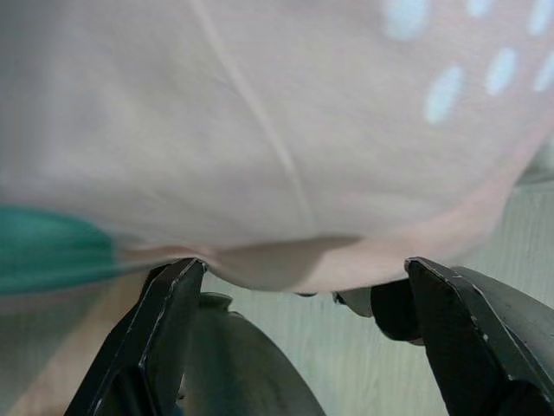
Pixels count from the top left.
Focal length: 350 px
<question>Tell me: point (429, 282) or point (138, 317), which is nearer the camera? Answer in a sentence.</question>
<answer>Checking point (429, 282) against point (138, 317), the one with less depth is point (138, 317).</answer>
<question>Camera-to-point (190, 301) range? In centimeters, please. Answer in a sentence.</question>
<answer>Looking through the camera, point (190, 301) is about 9.9 centimetres away.</answer>
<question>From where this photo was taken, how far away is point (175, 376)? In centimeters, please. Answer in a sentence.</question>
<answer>The range from the camera to point (175, 376) is 8.5 centimetres.</answer>
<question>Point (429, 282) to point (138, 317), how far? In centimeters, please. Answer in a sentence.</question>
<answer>The distance of point (429, 282) from point (138, 317) is about 7.6 centimetres.</answer>
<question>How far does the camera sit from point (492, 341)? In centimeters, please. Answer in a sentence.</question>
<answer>From the look of it, point (492, 341) is 7.2 centimetres from the camera.</answer>
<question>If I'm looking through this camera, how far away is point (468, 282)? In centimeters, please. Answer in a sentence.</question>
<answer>The distance from the camera to point (468, 282) is 9.0 centimetres.</answer>
